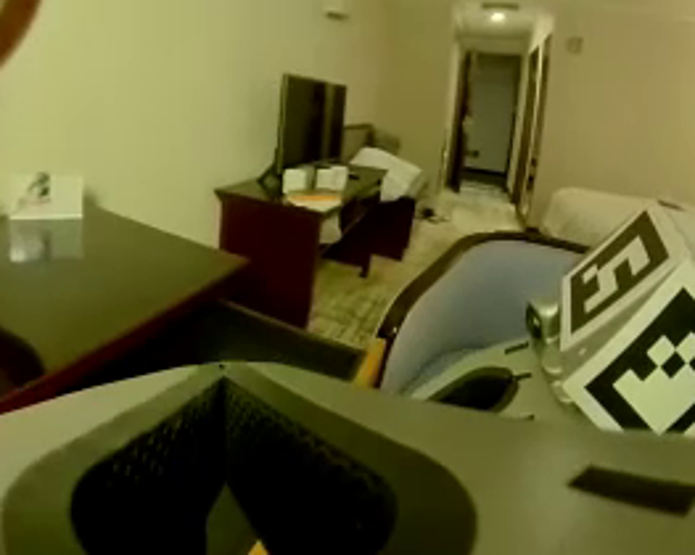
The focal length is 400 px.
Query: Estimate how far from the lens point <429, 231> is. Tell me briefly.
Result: The estimated depth of point <429, 231> from the camera is 3.68 m.
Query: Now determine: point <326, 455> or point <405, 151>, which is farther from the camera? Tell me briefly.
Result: Between point <326, 455> and point <405, 151>, the object deeper in the scene is point <405, 151>.
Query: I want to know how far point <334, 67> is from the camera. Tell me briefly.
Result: Measured from the camera, point <334, 67> is 2.36 m away.
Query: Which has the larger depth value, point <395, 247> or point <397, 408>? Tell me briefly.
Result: Of point <395, 247> and point <397, 408>, the camera is farther from point <395, 247>.
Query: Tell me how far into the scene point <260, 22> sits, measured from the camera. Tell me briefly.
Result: Measured from the camera, point <260, 22> is 1.46 m away.
